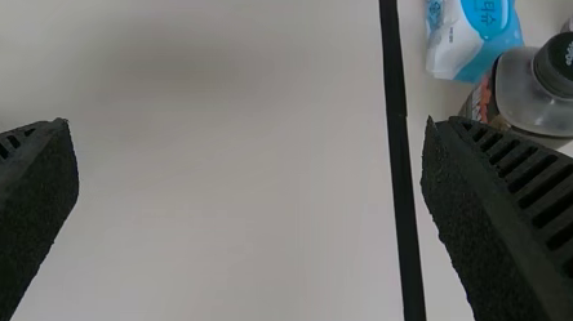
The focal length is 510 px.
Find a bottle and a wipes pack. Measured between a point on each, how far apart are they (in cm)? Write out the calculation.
Bottle: pixel (533, 93), depth ~ 33.5 cm
Wipes pack: pixel (472, 23), depth ~ 45.6 cm
Gap in the image plane ~ 6.5 cm
Depth gap = 45.6 - 33.5 = 12.1 cm
Total distance = sqrt(gap in the image plane**2 + depth gap**2) = sqrt(6.5**2 + 12.1**2) = 13.7 cm
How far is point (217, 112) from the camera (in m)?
0.474
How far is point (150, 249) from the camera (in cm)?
42.0
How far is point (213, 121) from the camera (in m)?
0.470
